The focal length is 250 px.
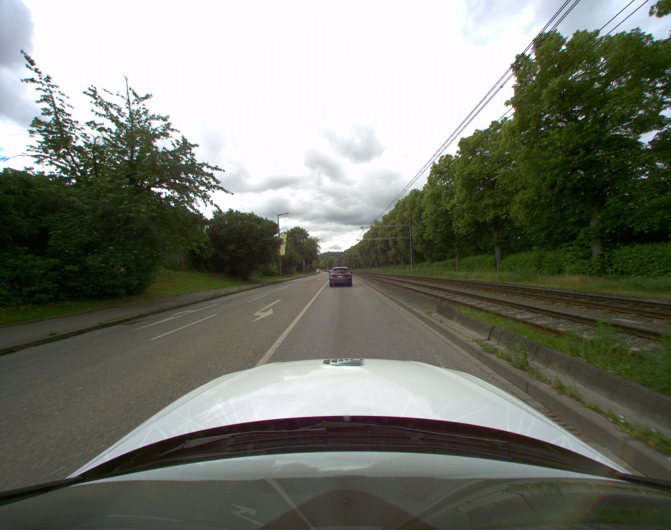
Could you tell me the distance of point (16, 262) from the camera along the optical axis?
8.95 metres

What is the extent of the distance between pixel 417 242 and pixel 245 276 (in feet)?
91.8

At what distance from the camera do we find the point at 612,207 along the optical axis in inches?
473

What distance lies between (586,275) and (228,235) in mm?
28281

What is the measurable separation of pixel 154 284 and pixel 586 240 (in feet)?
79.1

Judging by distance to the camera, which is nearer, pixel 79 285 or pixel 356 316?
pixel 356 316

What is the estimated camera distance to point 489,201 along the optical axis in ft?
65.3

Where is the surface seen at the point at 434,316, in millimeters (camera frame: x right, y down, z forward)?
(2450, 1352, 6522)

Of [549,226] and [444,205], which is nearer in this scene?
[549,226]

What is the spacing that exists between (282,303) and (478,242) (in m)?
23.7

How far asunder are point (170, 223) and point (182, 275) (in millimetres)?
9691

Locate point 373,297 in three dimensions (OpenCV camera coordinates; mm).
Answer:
(1597, 1592, 11980)

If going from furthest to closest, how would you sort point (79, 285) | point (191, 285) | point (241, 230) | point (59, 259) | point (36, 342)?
point (241, 230), point (191, 285), point (59, 259), point (79, 285), point (36, 342)

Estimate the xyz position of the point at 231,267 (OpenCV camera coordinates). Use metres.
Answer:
(-12.66, 0.49, 29.21)

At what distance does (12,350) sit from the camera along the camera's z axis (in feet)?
18.3

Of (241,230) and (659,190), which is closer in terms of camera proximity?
(659,190)

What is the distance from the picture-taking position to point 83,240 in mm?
10855

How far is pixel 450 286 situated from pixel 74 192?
1901 cm

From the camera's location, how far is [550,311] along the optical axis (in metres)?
6.88

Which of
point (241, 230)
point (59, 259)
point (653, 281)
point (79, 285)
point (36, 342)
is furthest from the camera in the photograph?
point (241, 230)

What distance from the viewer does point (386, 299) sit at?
11158mm

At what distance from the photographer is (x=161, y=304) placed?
11.6 metres

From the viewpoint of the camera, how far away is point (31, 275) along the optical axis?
9.08m
